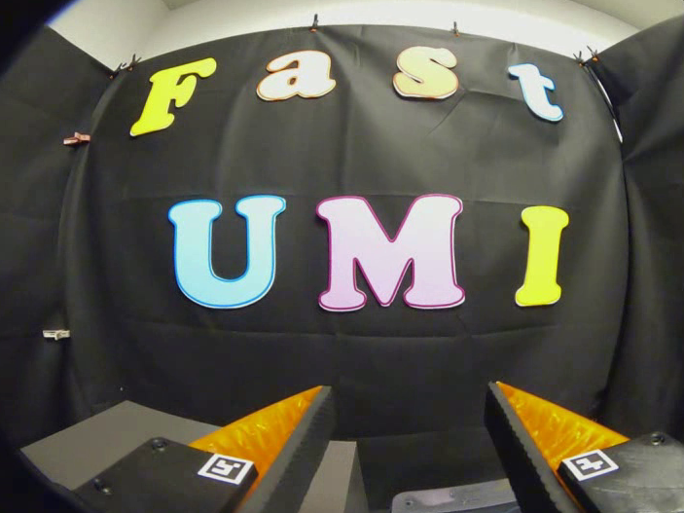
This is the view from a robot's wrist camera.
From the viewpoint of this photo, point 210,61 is 79.8 centimeters away.
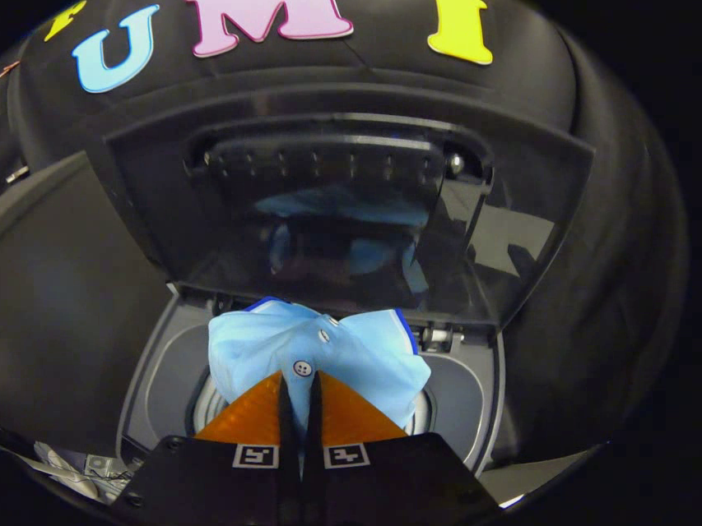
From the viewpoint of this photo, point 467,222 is 16.8 centimeters away.
